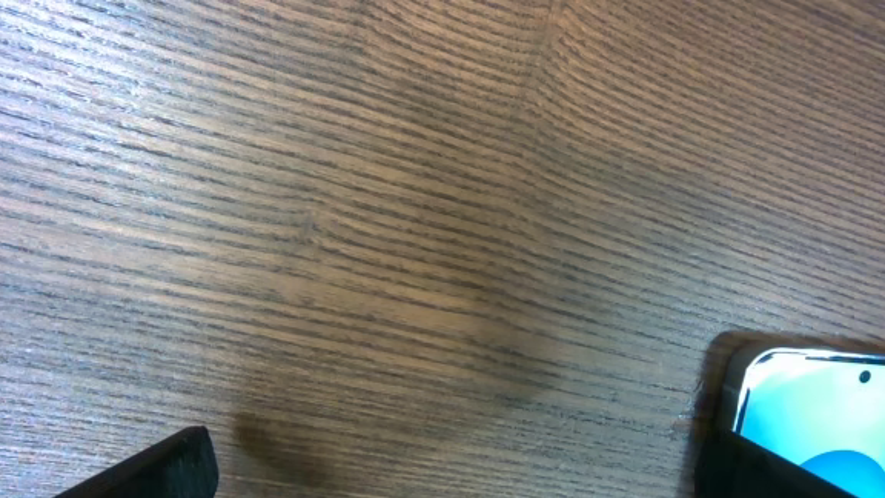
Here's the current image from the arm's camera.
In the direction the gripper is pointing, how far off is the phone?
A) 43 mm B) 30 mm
B
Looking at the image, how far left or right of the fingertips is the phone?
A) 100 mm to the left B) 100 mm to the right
B
